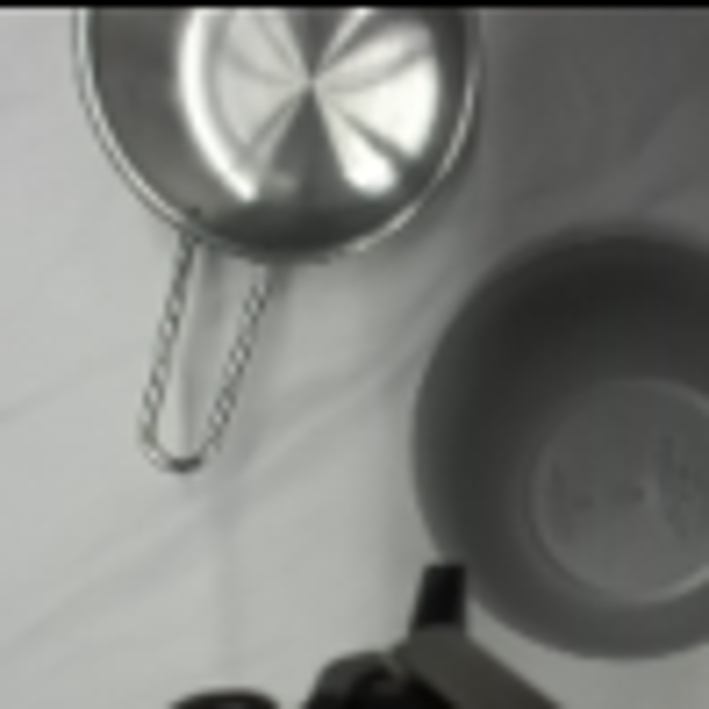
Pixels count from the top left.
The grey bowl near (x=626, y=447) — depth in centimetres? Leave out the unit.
30.1
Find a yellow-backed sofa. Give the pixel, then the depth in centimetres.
Not in frame
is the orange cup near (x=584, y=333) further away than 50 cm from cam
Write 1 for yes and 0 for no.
Orange cup not visible
